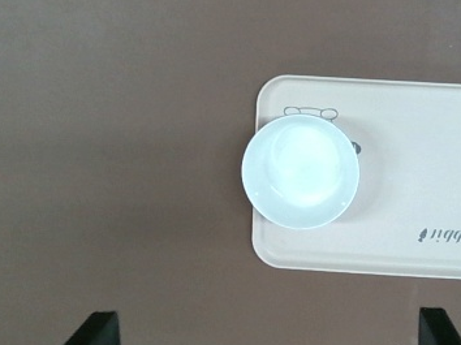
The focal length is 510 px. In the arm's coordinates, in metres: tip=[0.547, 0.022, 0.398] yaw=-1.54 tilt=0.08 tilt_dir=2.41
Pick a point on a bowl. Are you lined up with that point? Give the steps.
Bowl: at (301, 171)
Where the gripper would land: (314, 134)
Offset right in the image ~ -0.014 m
Offset up in the image ~ -0.042 m
Image right, in the arm's axes = (cos(yaw), sin(yaw)) = (cos(-1.54), sin(-1.54)) = (0.031, -1.000)
Image up, in the arm's axes = (-sin(yaw), cos(yaw)) = (1.000, 0.031)
Move = offset right * image right + offset up * image up = -0.014 * (0.031, -1.000) + (-0.042) * (1.000, 0.031) = (-0.042, 0.013) m
New position = tip + move = (0.547, 0.022) + (-0.042, 0.013) = (0.505, 0.035) m
Distance to move = sqrt((-0.042)**2 + 0.013**2) = 0.044 m
Lined up (within 0.02 m)? 0.044 >= 0.02, so no
